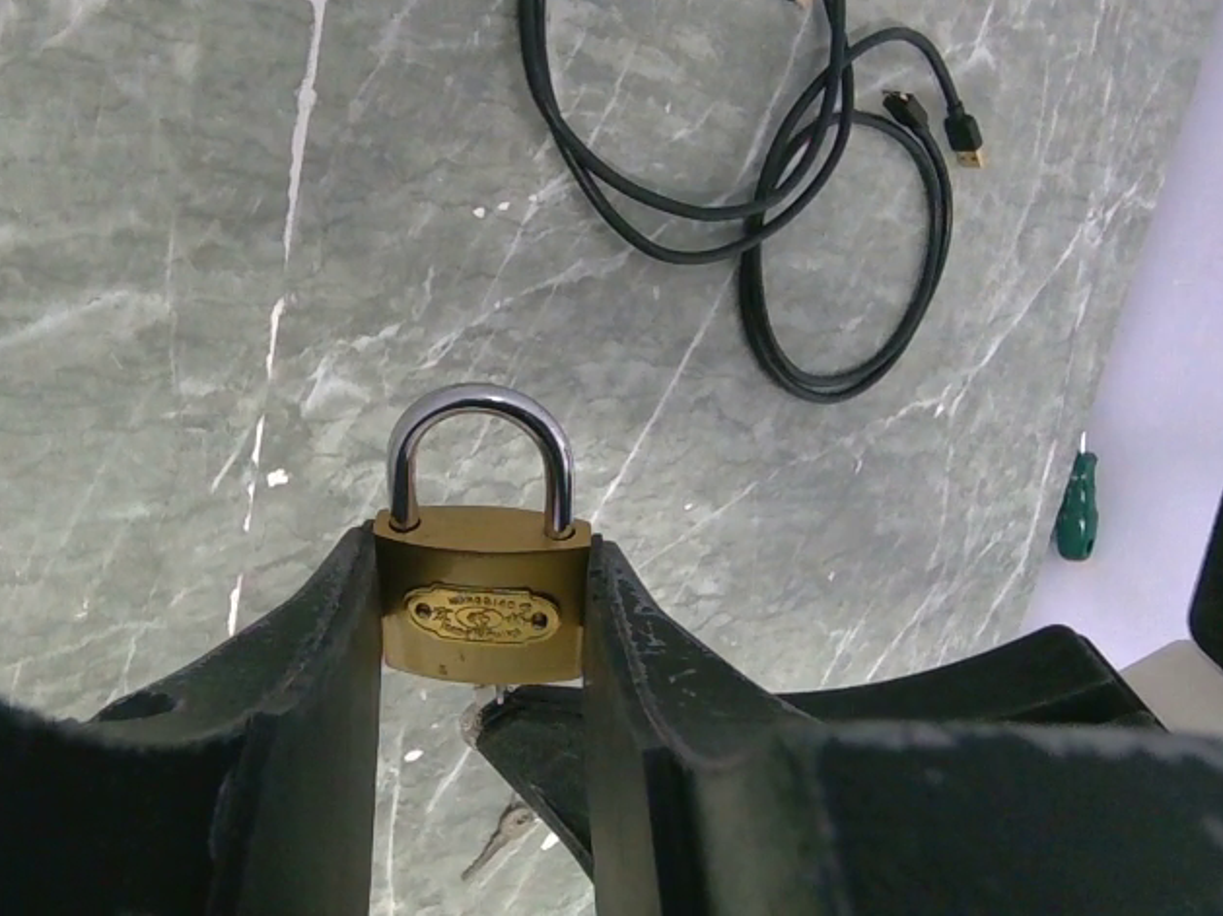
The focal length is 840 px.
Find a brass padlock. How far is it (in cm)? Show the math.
Position in the image: (479, 564)
Endpoints: (376, 534), (590, 534)
Apparent size = 590 - 376 = 214 px
Actual size ≈ 3.5 cm
Distance from the camera = focal length · actual size / apparent size = 840 · 3.5 / 214 = 13.7 cm
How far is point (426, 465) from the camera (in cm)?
32.9
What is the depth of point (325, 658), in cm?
9.0
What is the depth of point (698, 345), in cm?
38.8
